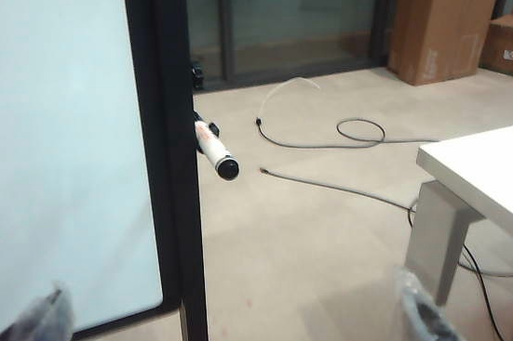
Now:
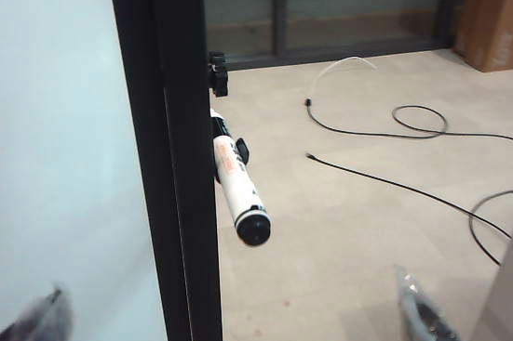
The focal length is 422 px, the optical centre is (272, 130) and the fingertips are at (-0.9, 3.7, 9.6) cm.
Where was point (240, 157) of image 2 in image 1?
[213, 133]
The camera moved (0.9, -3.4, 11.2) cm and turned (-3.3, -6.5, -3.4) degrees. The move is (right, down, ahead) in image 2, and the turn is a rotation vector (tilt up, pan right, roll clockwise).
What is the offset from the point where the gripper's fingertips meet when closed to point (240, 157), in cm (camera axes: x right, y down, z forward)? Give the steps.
Same point in image 1: (213, 133)
Lens distortion: small
Without the rotation = (213, 133) rotated by (3.3, 6.5, 3.4) degrees = (262, 107)
Shift in y = 107 − 157 = -50 px
Pixels from centre = 107 − 130 = -23 px
Depth = (focal length × move down − pixels from centre × move ahead) / shift = (422 × (-3.4) − (-23) × 11.2) / (-50) = (-1434.8 − (-257.6)) / (-50) = -1177.2 / (-50) = 23.5 cm
Right of the camera = (x − centre x) × depth / focal length = (240 − 272) × 23.5 / 422 = -1.8 cm
Down from the camera = (y − centre y) × depth / focal length = (157 − 130) × 23.5 / 422 = 1.5 cm
From the fingertips = (right, down, depth) − fingertips = (-1.8, 1.5, 23.5) − (-0.9, 3.7, 9.6) = (-0.9, -2.2, 13.9) cm
Between the fingers? no
